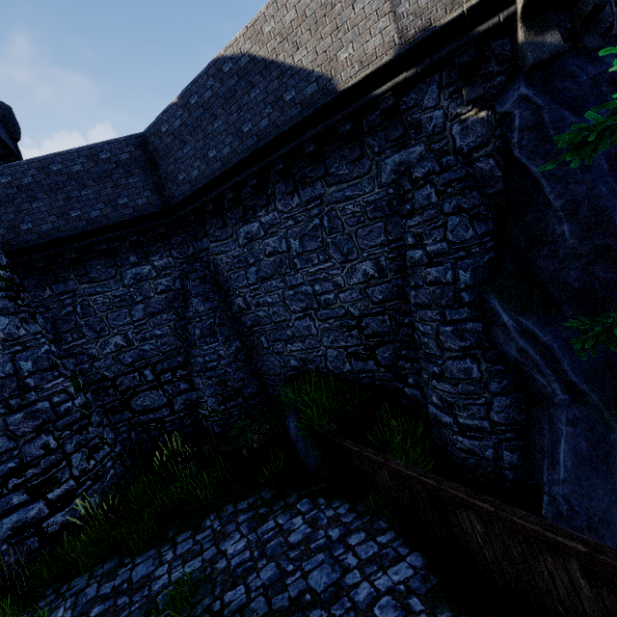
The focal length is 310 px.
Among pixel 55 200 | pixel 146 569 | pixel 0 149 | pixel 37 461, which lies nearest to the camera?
pixel 146 569

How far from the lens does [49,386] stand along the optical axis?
8.47 metres

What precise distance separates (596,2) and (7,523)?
1580 cm

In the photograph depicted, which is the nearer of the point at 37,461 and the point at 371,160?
the point at 371,160

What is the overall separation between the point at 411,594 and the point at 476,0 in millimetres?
8934

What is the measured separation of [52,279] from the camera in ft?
34.3

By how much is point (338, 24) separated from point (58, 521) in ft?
43.4

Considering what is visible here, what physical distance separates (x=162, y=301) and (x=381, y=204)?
27.7ft

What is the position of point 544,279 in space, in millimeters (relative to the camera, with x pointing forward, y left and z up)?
(5203, -3976, 496)

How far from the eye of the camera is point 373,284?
8008mm

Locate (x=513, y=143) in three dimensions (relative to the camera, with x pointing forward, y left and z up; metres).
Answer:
(5.32, -3.54, 2.85)

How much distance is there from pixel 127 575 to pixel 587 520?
803cm

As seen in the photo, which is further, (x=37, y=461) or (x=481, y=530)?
(x=37, y=461)

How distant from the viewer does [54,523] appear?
778 centimetres

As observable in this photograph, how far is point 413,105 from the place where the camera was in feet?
21.0

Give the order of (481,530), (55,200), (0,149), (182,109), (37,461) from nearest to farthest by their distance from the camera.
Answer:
1. (481,530)
2. (37,461)
3. (182,109)
4. (55,200)
5. (0,149)

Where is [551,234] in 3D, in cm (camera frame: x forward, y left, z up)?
(507, -400, 121)

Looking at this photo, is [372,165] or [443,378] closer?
[443,378]

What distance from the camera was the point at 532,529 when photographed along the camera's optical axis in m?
3.06

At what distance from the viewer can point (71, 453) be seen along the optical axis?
8.50 meters

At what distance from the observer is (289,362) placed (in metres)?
10.4

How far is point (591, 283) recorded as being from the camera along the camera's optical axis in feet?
15.3

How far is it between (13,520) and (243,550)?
6.22 meters
